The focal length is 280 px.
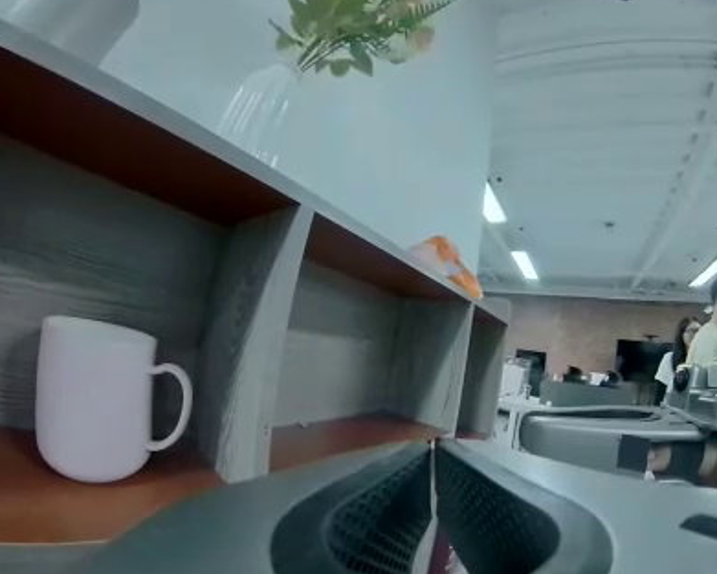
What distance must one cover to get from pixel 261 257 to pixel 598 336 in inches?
211.82

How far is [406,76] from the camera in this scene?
48.1cm

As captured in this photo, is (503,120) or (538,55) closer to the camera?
(538,55)

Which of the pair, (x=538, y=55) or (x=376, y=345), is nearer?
(x=376, y=345)

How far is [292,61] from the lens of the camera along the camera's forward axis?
0.727ft

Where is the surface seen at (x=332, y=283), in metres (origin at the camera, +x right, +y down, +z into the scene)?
(-0.034, -0.005, 0.376)

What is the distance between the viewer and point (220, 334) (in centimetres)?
22.8

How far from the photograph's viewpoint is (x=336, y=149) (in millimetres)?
373

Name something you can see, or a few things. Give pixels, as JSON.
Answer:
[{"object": "white cup", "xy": [105, 397]}]

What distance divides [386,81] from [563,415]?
0.553 metres

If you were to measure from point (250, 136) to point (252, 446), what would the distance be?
0.216m

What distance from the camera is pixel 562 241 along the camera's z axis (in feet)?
10.614

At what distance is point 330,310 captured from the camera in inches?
14.76

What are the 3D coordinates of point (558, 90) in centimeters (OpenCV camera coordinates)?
(127.3, -140.6, 134.1)

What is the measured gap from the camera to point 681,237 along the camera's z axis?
193.8 cm

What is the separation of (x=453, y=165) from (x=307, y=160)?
45.4cm

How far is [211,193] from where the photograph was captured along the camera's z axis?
195 millimetres

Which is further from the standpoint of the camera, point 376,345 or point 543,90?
point 543,90
